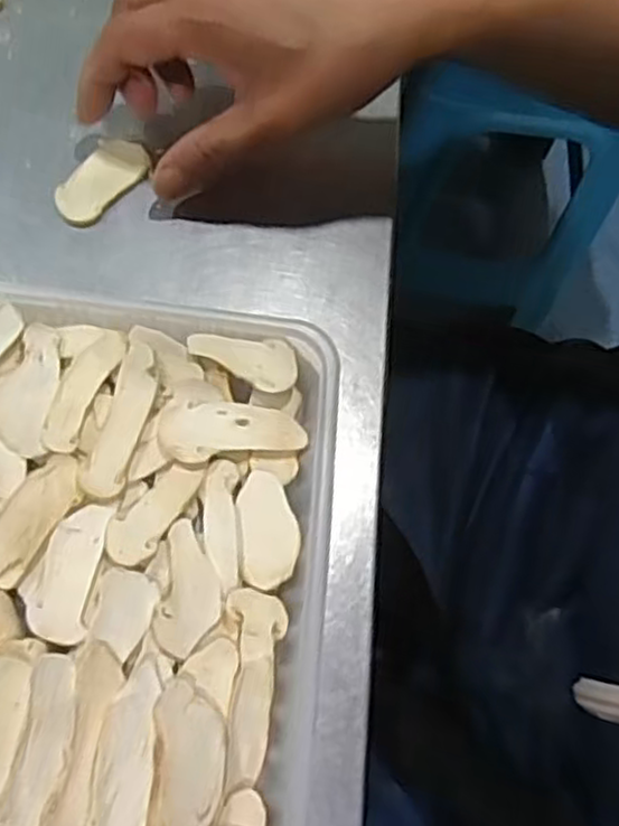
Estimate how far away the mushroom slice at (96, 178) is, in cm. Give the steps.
Opposite edges: (61, 217), (141, 144)
Real span ~ 5.0 cm
Span in pixels = sqrt((141 - 61)**2 + (217 - 144)**2) = 108 px
Focal length ~ 790 px
Distance from the camera = focal length * real span / span in pixels = 790 * 5.0 / 108 = 36.6 cm
